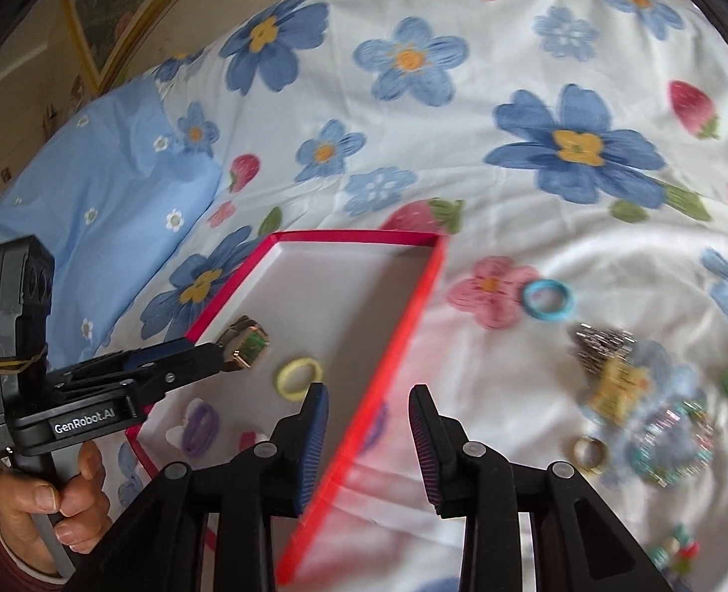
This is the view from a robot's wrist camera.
i need the depth for the point at (581, 178)
A rough figure will do.
About 29cm.
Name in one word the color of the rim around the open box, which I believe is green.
Red
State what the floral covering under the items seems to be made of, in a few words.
Printed woven fabric
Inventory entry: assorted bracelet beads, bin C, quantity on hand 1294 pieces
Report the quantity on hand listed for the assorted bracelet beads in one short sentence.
The quantity on hand is 1294 pieces.
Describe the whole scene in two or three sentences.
A shallow open box with small accessories in it rests on a white fabric printed with flowers and strawberries, and more jewelry-like items are scattered to its right. A hand on the left holds a black gripper reaching over the box, while two dark gripper jaws extend up from the bottom edge.
